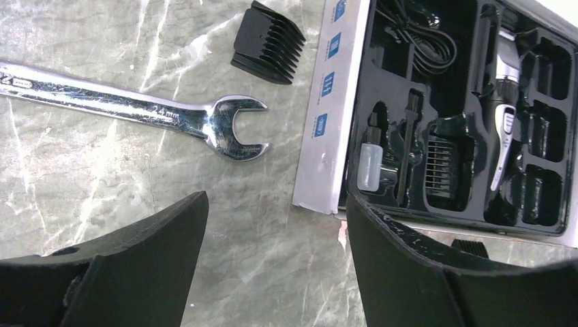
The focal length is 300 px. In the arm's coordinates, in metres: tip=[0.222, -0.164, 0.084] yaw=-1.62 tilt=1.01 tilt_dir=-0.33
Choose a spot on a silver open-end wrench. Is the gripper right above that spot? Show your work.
Silver open-end wrench: at (203, 120)
Where the gripper would land: (239, 194)
Gap right in the picture ~ -0.029 m
Gap up in the picture ~ 0.051 m
Picture right, in the arm's axes = (cos(yaw), sin(yaw)) = (cos(-1.62), sin(-1.62)) = (-0.049, -0.999)
Picture up, in the arm's axes = (-sin(yaw), cos(yaw)) = (0.999, -0.049)
Move = gap right * picture right + gap up * picture up = -0.029 * (-0.049, -0.999) + 0.051 * (0.999, -0.049) = (0.052, 0.026) m
New position = tip + move = (0.222, -0.164) + (0.052, 0.026) = (0.274, -0.138) m
Length of the move = sqrt(0.052**2 + 0.026**2) = 0.058 m
Lined up (within 0.02 m)? 0.058 >= 0.02, so no
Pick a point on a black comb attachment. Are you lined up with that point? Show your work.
Black comb attachment: at (270, 41)
Where the gripper would land: (239, 194)
Gap right in the picture ~ 0.016 m
Gap up in the picture ~ 0.113 m
Picture right, in the arm's axes = (cos(yaw), sin(yaw)) = (cos(-1.62), sin(-1.62)) = (-0.049, -0.999)
Picture up, in the arm's axes = (-sin(yaw), cos(yaw)) = (0.999, -0.049)
Move = gap right * picture right + gap up * picture up = 0.016 * (-0.049, -0.999) + 0.113 * (0.999, -0.049) = (0.112, -0.022) m
New position = tip + move = (0.222, -0.164) + (0.112, -0.022) = (0.334, -0.186) m
Length of the move = sqrt(0.112**2 + (-0.022)**2) = 0.114 m
Lined up (within 0.02 m)? 0.114 >= 0.02, so no
